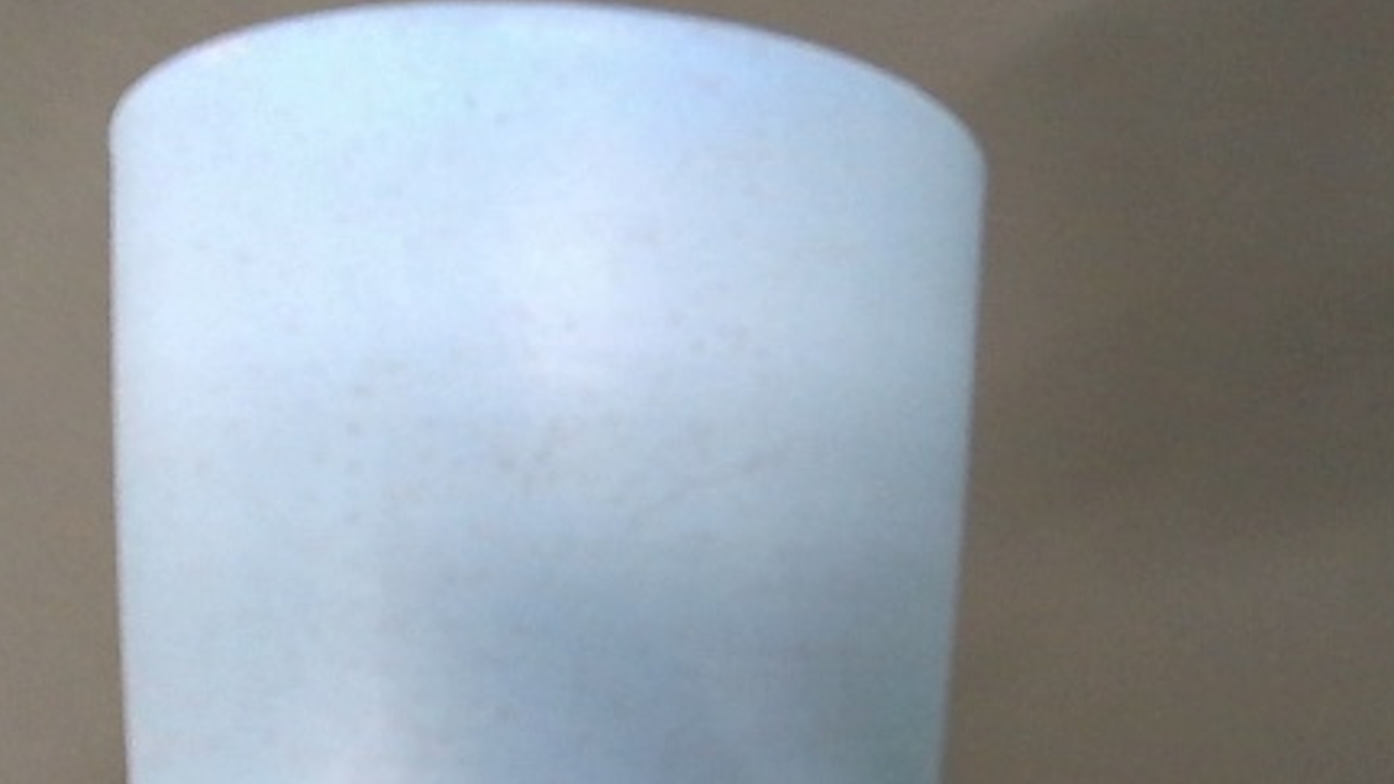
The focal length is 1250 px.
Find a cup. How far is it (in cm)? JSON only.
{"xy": [543, 324], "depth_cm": 7.5}
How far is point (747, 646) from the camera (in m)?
0.08
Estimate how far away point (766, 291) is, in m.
0.08
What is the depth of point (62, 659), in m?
0.40
